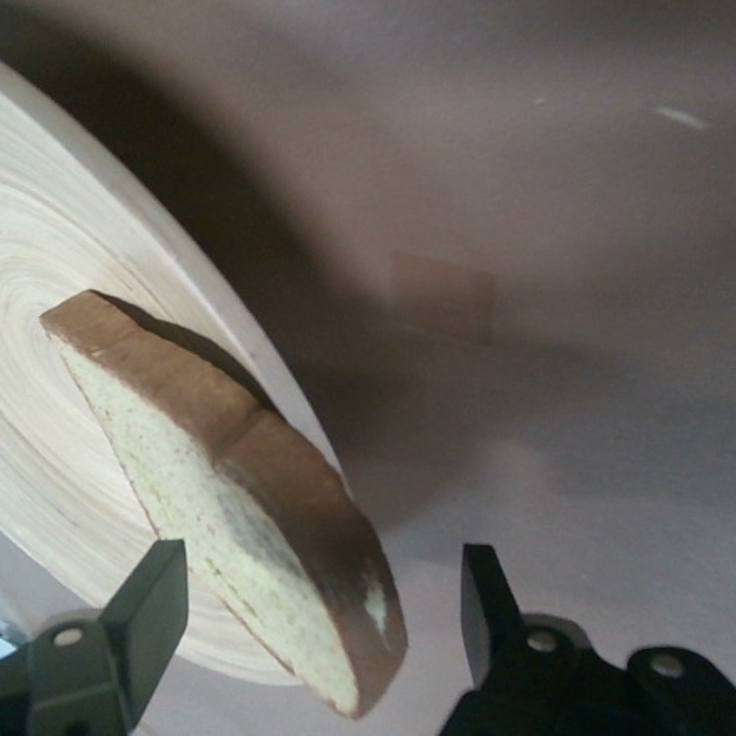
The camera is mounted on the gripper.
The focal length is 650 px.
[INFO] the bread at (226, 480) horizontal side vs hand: left
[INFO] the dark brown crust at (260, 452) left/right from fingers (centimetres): left by 1.6
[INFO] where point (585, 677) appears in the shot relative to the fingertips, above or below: below
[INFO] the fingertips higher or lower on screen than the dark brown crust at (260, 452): lower
